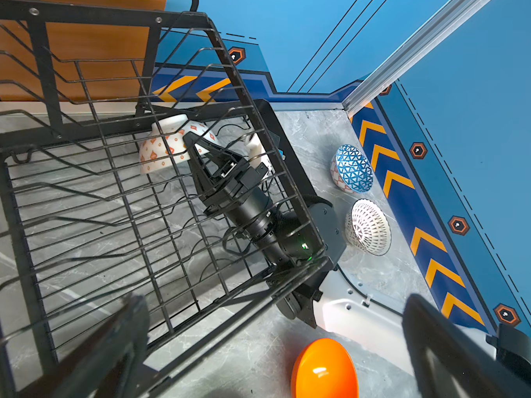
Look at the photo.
Q: If the image were mistakenly rotated 180 degrees, which side of centre would the tilted pale bowl at [163, 147] land on, left or right?
A. left
B. right
A: B
Q: Would shoving the tilted pale bowl at [163, 147] rightward bring it closer to the middle of the picture?
A. no
B. yes
A: B
